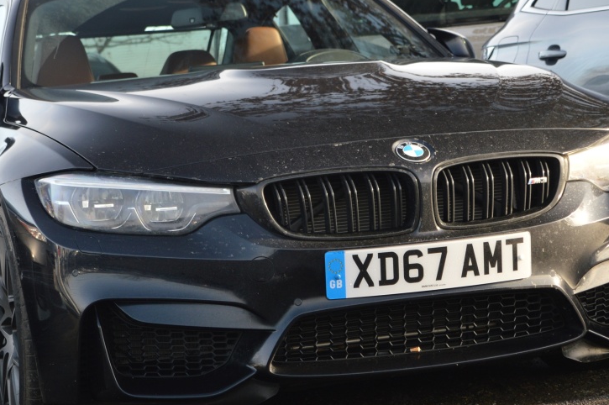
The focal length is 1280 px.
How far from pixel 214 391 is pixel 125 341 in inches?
10.7

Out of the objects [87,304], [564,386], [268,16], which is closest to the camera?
[87,304]

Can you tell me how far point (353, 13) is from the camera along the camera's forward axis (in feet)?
17.1

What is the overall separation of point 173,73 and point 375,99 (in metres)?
1.05

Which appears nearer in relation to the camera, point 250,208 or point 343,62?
point 250,208

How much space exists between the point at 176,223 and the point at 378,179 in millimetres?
546

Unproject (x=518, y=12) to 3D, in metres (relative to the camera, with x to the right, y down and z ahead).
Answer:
(1.10, -0.98, 6.56)

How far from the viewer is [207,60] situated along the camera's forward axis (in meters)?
4.71

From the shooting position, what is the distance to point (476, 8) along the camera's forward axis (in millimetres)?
11142

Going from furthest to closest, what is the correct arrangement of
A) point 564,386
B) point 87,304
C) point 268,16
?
point 268,16 → point 564,386 → point 87,304

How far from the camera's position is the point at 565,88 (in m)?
4.03

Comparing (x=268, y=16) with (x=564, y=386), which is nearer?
(x=564, y=386)

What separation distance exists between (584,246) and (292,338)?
0.85 metres

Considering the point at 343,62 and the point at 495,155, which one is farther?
the point at 343,62

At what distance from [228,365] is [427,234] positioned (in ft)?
2.07

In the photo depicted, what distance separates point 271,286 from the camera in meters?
3.31

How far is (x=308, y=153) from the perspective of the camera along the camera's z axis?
341 centimetres

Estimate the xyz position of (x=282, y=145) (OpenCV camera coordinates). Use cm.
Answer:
(-6, -15, 344)

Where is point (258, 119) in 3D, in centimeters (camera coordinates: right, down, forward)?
(-13, -23, 360)

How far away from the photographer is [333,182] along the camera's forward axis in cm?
339

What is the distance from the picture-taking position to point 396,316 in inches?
135

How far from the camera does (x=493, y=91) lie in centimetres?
388

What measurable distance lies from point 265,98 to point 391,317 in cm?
81
